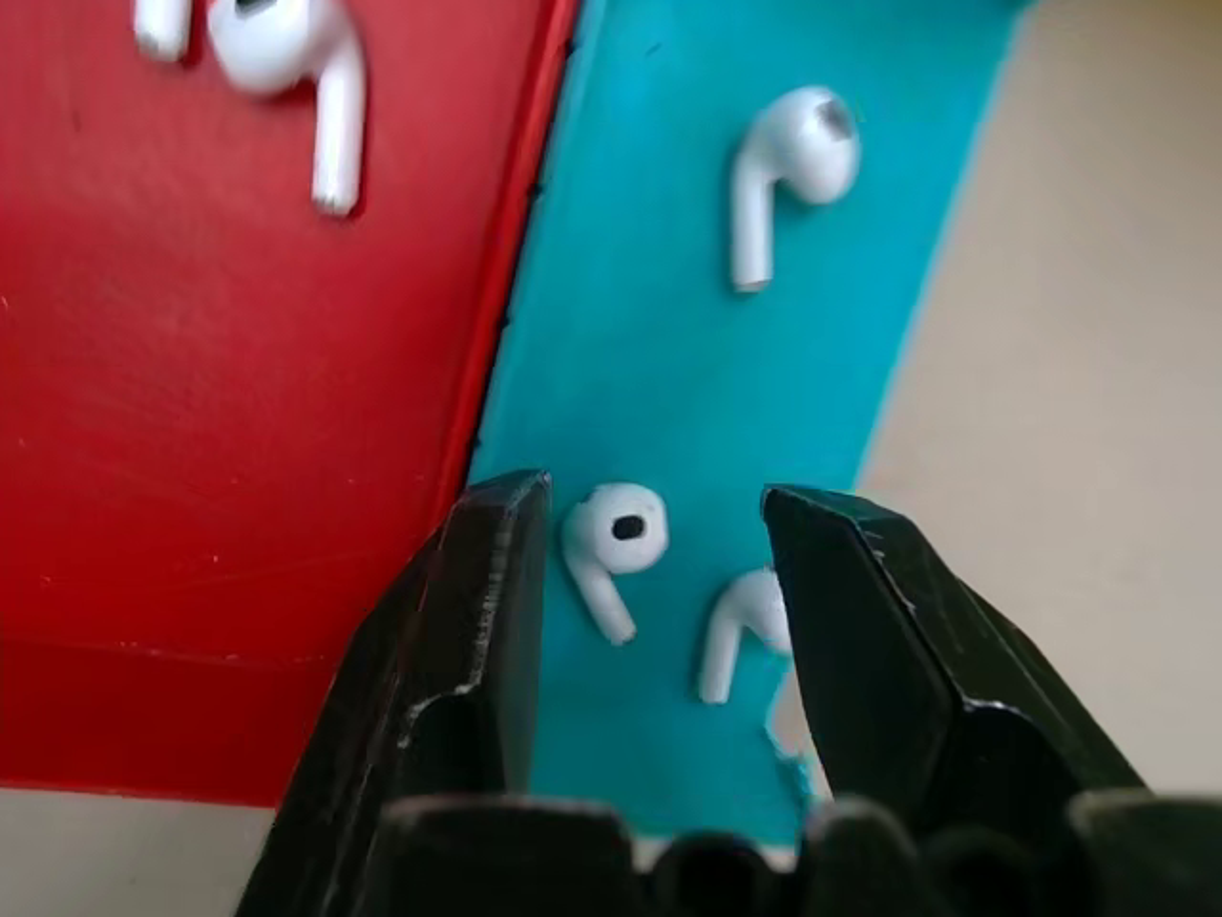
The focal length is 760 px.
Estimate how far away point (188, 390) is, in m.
0.108
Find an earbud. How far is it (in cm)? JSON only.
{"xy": [613, 535], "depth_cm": 11.9}
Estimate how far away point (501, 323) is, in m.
0.109
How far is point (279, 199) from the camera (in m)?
0.104
